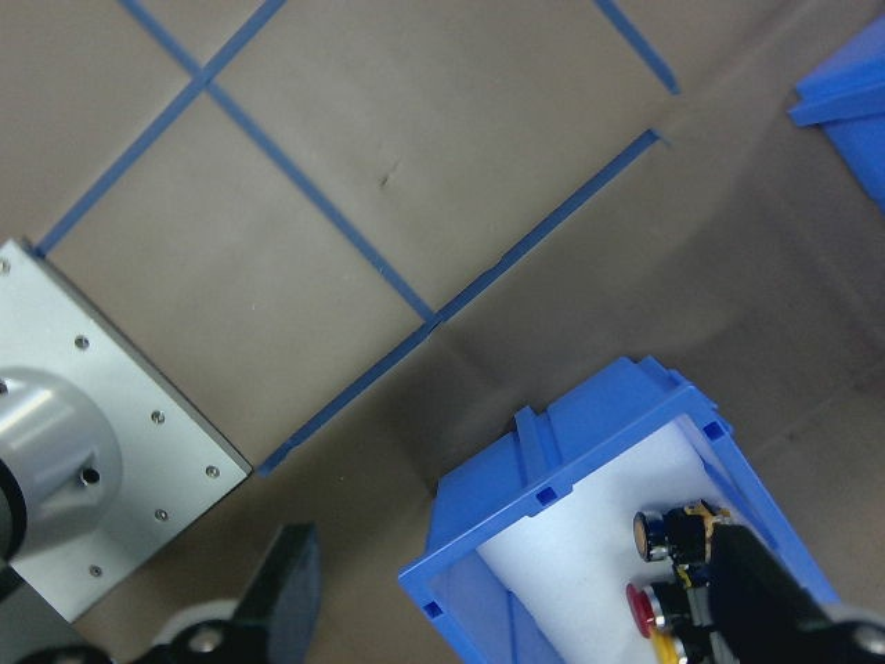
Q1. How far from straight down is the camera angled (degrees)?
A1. 12 degrees

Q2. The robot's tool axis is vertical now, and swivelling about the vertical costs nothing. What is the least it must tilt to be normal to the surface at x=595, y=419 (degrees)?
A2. 89 degrees

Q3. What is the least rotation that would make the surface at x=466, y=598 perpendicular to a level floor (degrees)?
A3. 1 degree

